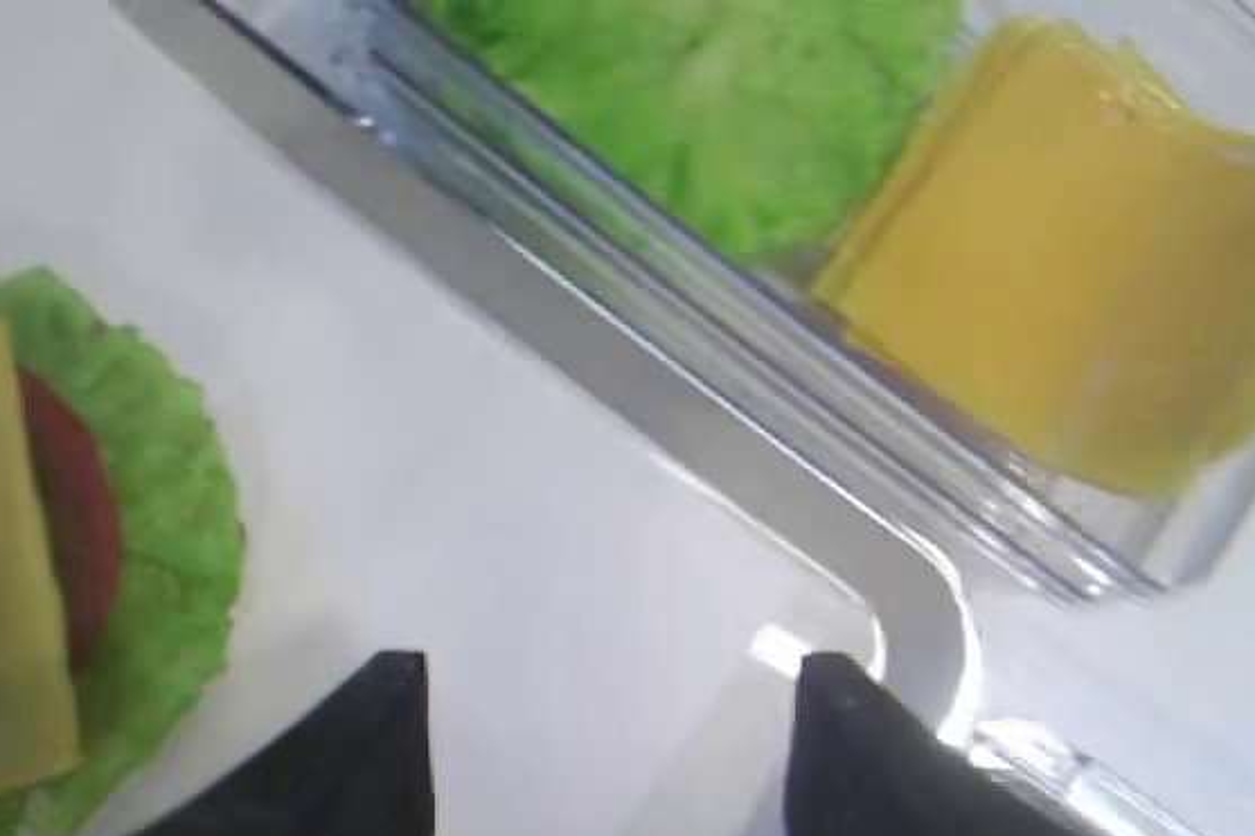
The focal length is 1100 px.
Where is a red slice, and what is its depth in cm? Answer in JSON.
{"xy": [79, 505], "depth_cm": 20.4}
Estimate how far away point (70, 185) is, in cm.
24.4
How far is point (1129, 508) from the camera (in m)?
0.212
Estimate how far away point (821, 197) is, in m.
0.242
